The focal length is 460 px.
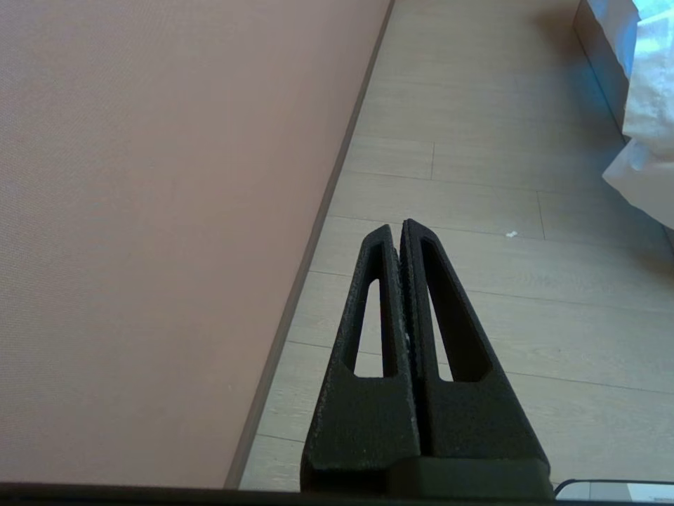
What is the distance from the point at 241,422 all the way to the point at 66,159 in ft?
1.847

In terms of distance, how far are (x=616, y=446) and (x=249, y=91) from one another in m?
0.848

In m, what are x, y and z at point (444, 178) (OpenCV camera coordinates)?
(0.316, -0.219, 1.340)

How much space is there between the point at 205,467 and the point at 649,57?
0.917 metres

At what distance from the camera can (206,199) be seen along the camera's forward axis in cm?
55.6

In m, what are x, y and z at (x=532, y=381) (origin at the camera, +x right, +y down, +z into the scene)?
(0.383, 0.252, 0.880)

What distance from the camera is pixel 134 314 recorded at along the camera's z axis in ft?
1.423

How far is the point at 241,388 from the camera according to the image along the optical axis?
0.754 metres

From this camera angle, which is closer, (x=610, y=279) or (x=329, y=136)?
(x=610, y=279)

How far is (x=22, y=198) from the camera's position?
298 millimetres

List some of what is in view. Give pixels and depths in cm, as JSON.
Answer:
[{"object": "pink wall", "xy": [119, 210], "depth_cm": 39.6}]

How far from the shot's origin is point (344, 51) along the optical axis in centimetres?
125.9

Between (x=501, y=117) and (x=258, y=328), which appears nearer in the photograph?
(x=258, y=328)

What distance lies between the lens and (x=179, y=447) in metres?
0.556

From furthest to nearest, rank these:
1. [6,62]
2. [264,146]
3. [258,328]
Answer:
[258,328], [264,146], [6,62]

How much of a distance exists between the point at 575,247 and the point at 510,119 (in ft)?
2.026

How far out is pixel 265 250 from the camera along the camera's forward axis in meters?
0.790

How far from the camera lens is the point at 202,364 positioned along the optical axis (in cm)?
59.7
